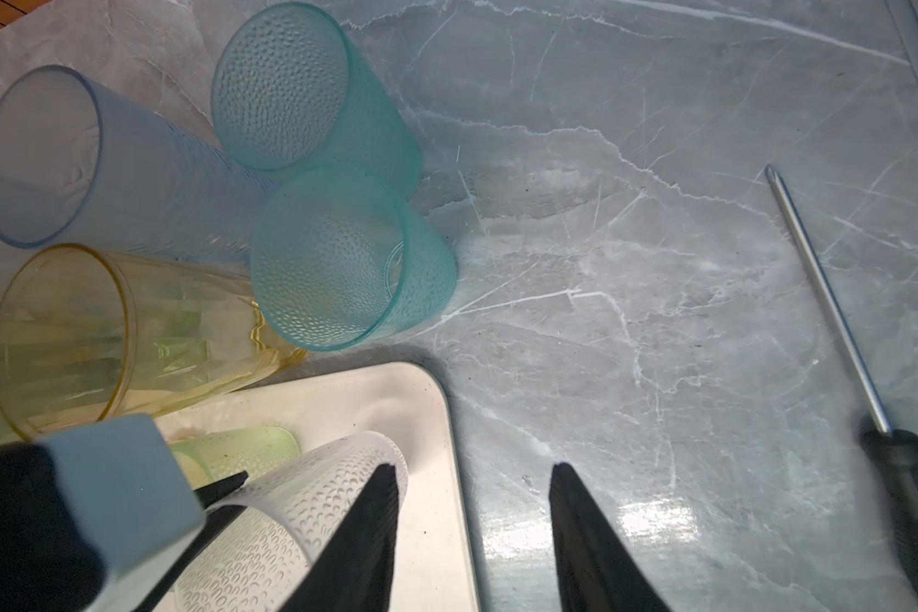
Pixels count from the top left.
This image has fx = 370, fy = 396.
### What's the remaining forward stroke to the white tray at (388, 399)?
141 millimeters

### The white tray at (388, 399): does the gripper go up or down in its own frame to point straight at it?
down

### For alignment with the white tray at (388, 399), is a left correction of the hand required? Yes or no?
yes

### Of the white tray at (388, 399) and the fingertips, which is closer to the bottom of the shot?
the fingertips

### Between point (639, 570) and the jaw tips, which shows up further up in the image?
the jaw tips

